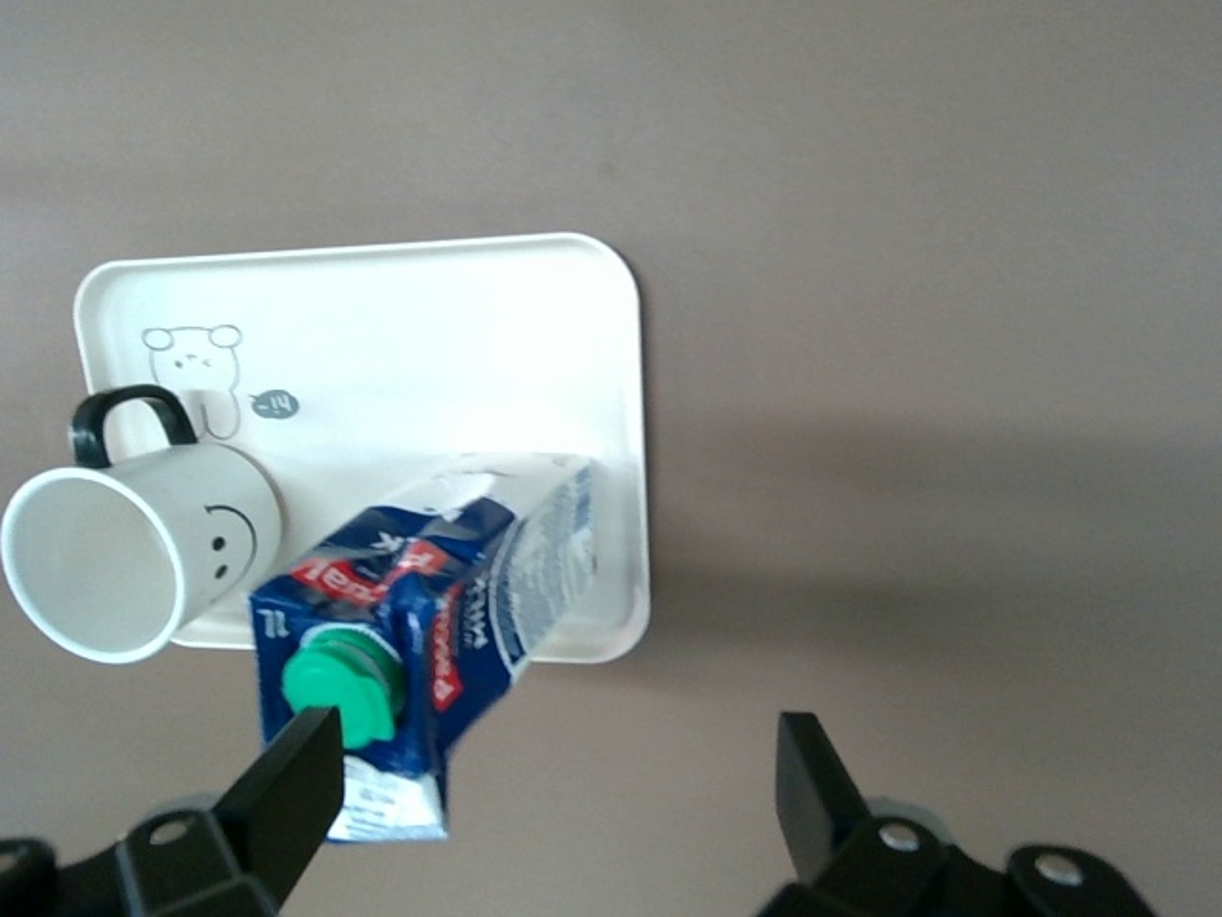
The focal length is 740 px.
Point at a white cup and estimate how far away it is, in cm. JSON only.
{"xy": [125, 549], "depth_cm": 40.0}
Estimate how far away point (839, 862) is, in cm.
10.0
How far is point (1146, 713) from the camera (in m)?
0.36
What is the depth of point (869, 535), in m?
0.36
